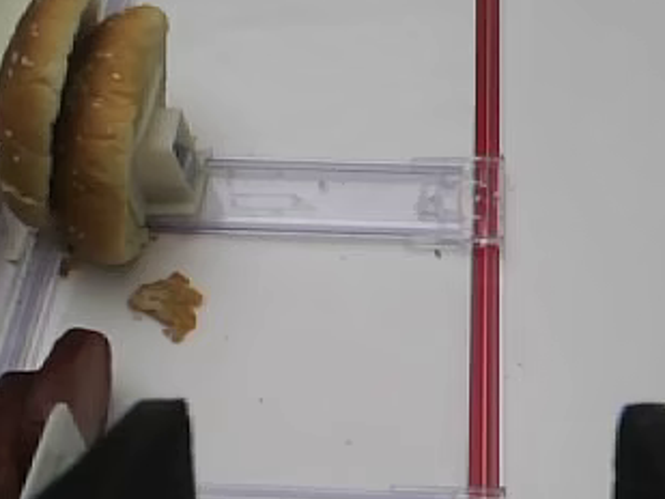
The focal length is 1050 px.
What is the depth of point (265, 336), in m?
0.37
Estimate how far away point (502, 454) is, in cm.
34.4
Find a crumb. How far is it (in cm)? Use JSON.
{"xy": [168, 300], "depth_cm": 37.7}
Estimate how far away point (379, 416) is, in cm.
35.2
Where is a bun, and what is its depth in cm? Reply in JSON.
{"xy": [63, 11], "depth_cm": 33.0}
